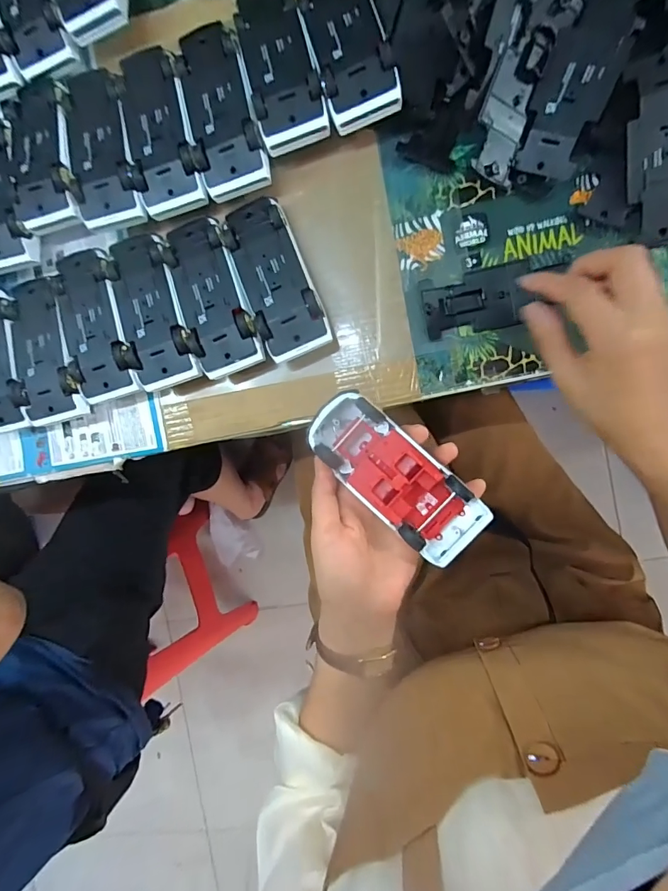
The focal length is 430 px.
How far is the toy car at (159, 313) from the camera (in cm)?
36.9
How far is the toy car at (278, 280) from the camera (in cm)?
35.2
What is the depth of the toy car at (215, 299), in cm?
36.1
